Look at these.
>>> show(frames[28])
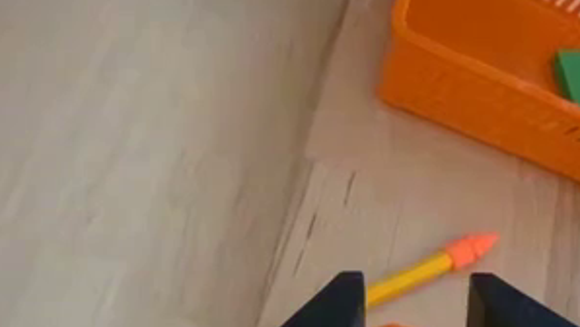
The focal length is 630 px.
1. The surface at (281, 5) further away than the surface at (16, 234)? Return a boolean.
true
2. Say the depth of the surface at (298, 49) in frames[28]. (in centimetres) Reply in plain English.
About 26.7 centimetres.
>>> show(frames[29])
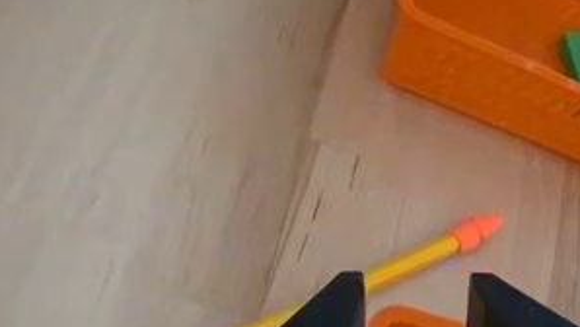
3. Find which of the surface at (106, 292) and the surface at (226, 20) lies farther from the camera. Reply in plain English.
That's the surface at (226, 20).
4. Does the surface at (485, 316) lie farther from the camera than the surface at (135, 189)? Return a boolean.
false
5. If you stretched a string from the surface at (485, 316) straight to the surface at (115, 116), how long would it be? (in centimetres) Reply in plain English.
17.1 centimetres or so.
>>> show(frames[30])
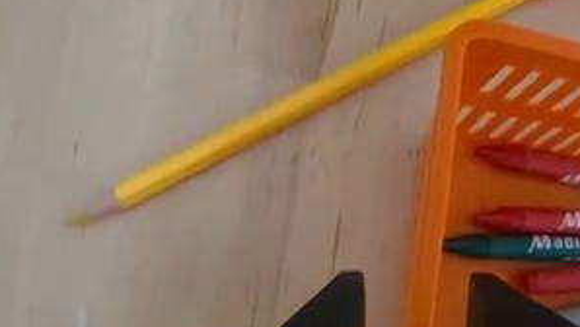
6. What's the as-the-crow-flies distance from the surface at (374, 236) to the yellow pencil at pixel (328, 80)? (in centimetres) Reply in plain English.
I'd say 4.8 centimetres.
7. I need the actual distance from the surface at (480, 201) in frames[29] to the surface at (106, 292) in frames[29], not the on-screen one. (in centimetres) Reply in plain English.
Close to 14.5 centimetres.
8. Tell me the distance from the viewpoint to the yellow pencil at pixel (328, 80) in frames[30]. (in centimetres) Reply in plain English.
The camera is 19.0 centimetres from the yellow pencil at pixel (328, 80) in frames[30].
